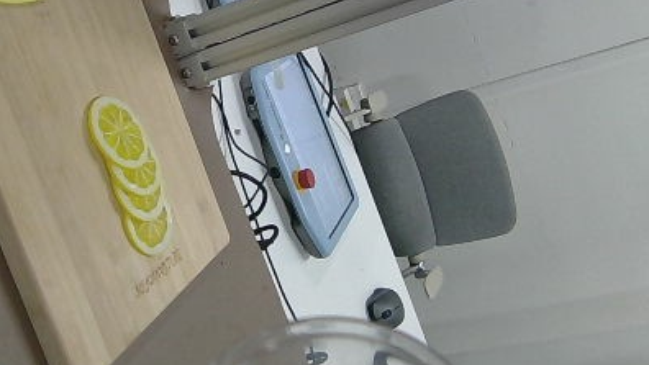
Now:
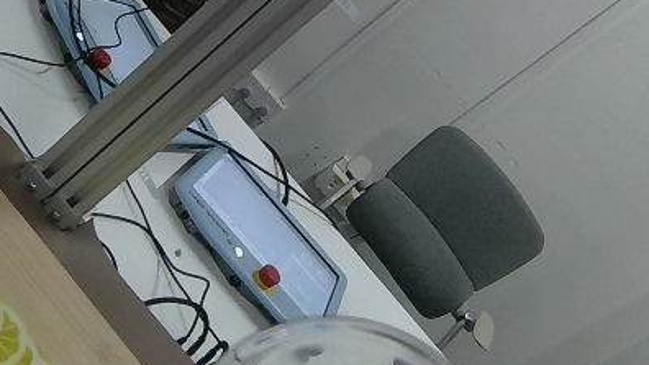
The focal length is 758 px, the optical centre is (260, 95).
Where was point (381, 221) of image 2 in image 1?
[375, 155]
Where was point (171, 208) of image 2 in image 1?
[239, 90]
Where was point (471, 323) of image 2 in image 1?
[423, 272]
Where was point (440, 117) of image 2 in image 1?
[462, 79]
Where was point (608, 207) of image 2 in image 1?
[579, 213]
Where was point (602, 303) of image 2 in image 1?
[537, 293]
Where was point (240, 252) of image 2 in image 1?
[287, 149]
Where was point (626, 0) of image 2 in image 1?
out of view
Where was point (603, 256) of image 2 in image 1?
[556, 254]
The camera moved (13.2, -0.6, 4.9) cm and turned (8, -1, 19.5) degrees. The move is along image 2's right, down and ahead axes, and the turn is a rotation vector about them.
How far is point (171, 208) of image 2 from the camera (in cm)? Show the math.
In image 1: (239, 90)
Lens distortion: small
Corrected for the turn = (239, 90) rotated by (-8, 1, -19.5) degrees = (269, 200)
Parallax in x = 269 - 171 = 98 px
Pixels from centre = 269 - 260 = 9 px
Depth = (focal length * move right - pixels from centre * move ahead) / parallax = (758 * 13.2 - 9 * 4.9) / 98 = (10005.6 - 44.1) / 98 = 9961.5 / 98 = 101.6 cm
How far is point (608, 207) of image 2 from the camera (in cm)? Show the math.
In image 1: (579, 213)
Lens distortion: small
Corrected for the turn = (579, 213) rotated by (-8, 1, -19.5) degrees = (642, 203)
Parallax in x = 642 - 608 = 34 px
Pixels from centre = 642 - 260 = 382 px
Depth = (focal length * move right - pixels from centre * move ahead) / parallax = (758 * 13.2 - 382 * 4.9) / 34 = (10005.6 - 1871.8) / 34 = 8133.8 / 34 = 239.2 cm
